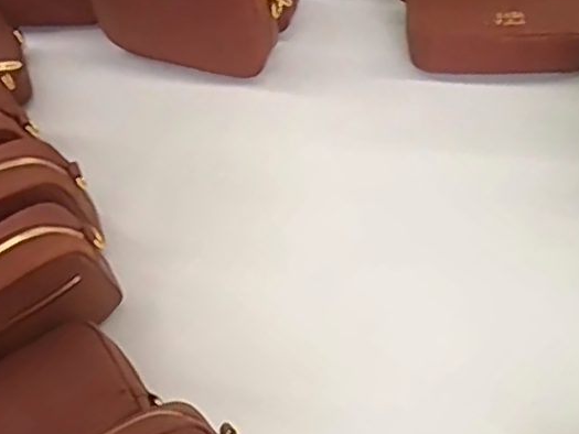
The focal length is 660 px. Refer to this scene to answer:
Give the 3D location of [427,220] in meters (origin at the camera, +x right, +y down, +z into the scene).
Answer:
(0.127, 0.004, 0.601)

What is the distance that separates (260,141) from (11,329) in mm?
292

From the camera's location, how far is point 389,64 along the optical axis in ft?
2.28

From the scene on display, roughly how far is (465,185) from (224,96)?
0.889 feet

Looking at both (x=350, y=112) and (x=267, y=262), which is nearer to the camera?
(x=267, y=262)

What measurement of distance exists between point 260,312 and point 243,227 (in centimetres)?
8.8

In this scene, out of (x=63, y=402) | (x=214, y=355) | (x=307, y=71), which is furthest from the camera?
(x=307, y=71)

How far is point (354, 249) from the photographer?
0.60 meters

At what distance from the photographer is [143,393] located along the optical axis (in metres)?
0.50

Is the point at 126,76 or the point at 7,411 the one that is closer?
the point at 7,411

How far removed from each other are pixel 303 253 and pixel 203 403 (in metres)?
0.16

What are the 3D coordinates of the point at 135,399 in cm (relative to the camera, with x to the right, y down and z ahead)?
(-11.2, 13.3, 49.1)

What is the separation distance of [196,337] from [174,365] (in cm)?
2.9

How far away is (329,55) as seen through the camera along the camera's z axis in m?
0.71

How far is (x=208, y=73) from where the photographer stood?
72.1 centimetres

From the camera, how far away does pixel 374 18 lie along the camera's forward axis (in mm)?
733

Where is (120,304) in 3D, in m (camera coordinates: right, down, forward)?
(-0.146, 0.076, 0.586)

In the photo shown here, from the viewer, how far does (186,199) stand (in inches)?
25.39

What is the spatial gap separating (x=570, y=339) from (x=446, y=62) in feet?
0.96

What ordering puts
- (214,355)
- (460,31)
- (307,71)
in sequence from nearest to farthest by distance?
(214,355)
(460,31)
(307,71)

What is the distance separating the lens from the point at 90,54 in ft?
2.45

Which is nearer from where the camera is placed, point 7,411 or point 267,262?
point 7,411

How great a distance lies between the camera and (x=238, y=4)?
0.63 meters
